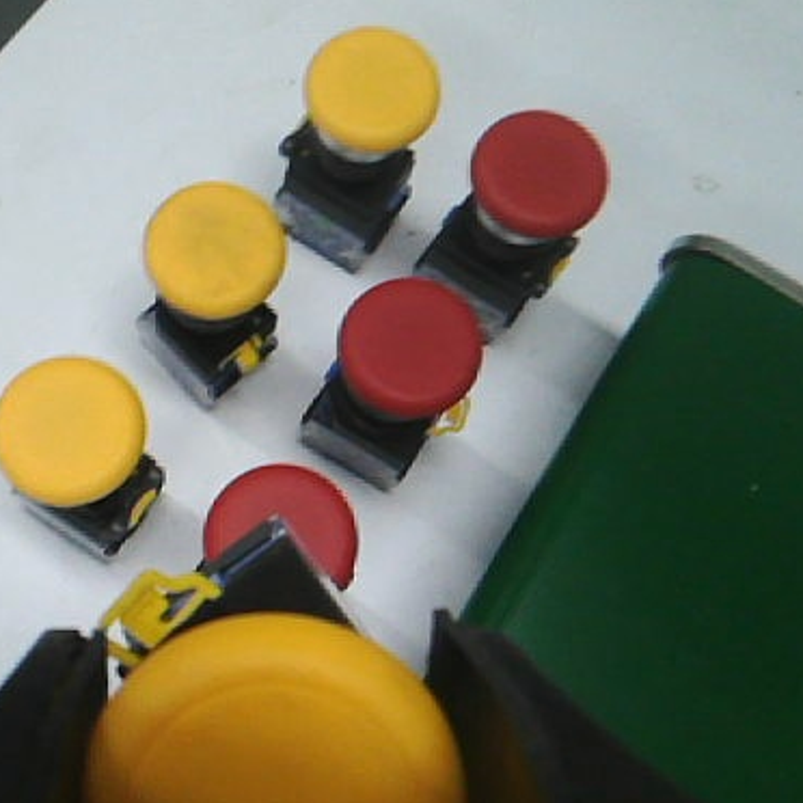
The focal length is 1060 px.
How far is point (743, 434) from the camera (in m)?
0.278
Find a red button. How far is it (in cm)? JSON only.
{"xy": [536, 160], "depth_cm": 29.0}
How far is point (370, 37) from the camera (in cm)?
29.7
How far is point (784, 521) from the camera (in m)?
0.273
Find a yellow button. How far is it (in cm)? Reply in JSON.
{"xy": [214, 236], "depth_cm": 27.8}
